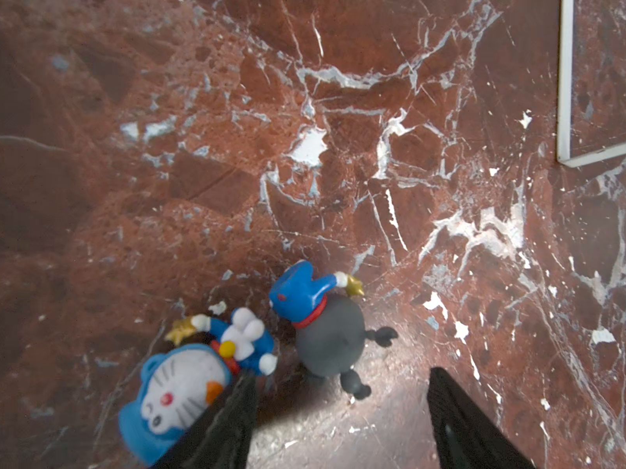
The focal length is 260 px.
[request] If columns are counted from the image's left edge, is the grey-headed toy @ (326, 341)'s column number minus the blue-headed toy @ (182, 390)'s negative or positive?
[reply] Positive
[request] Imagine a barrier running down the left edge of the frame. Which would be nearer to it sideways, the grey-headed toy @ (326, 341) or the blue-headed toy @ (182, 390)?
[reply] The blue-headed toy
